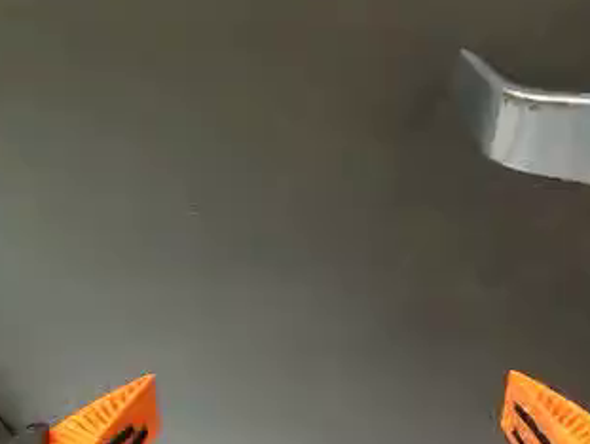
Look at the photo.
1. Camera distance of the door @ <196, 207>? Measure in mm. Number only.
300
2. Measure the surface at <473, 171> to the door @ <196, 207>, straight line. Measure in mm. Number only.
172
3. i need the depth for the surface at <511, 95>
Measure in mm. Number only.
132
4. Which is nearer to the camera, would you say: the surface at <272, 283> or the surface at <304, 2>?
surface at <304, 2>
5. Depth of the surface at <391, 399> from the viewer? Measure in mm. Number only.
336
6. Please identify which of the surface at <338, 291> and the surface at <473, 171> is nearest the camera.
surface at <473, 171>
7. Give me the range from the camera to the surface at <414, 407>. Measure in mm. Number only.
332
8. What's the spatial distance between the surface at <338, 291> and the surface at <414, 407>? Measure in mm. Number only.
125
